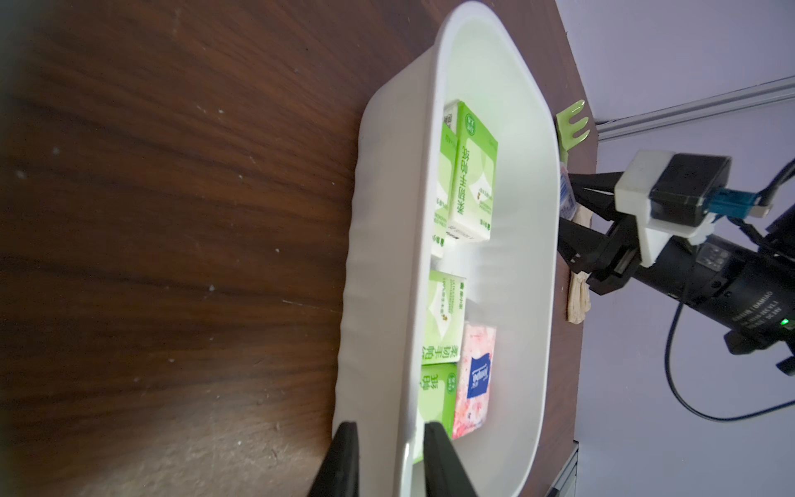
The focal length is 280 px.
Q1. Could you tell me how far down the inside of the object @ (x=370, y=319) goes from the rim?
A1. 0.058 meters.

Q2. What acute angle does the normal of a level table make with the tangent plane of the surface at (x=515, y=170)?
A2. 16°.

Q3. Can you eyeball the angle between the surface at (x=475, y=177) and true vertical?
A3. 88°.

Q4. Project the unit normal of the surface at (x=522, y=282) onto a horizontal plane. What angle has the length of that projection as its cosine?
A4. 17°.

